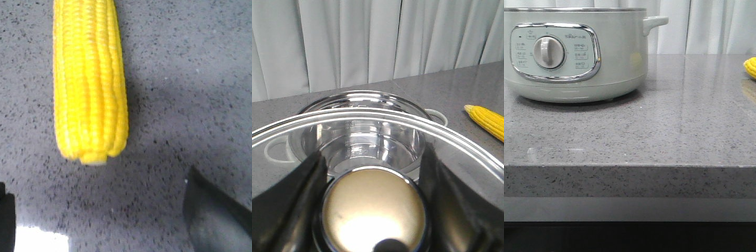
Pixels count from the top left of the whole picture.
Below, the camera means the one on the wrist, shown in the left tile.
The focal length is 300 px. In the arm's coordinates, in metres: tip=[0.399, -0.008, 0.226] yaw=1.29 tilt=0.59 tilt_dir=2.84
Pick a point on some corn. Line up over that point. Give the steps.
Corn: pixel (90, 73)
Going straight down, the gripper lands at: (97, 196)
Gap right in the image ≈ -0.003 m
Gap up in the image ≈ 0.079 m
Image right, in the arm's axes = (cos(yaw), sin(yaw)) = (cos(1.29), sin(1.29)) = (0.277, 0.961)
Image up, in the arm's axes = (-sin(yaw), cos(yaw)) = (-0.961, 0.277)
Move = gap right × image right + gap up × image up = -0.003 × (0.277, 0.961) + 0.079 × (-0.961, 0.277) = (-0.077, 0.019) m
New position = tip + move = (0.399, -0.008) + (-0.077, 0.019) = (0.322, 0.011) m
Length of the move = √((-0.077)² + 0.019²) = 0.079 m
Lined up already (within 0.02 m)? 0.079 ≥ 0.02, so no
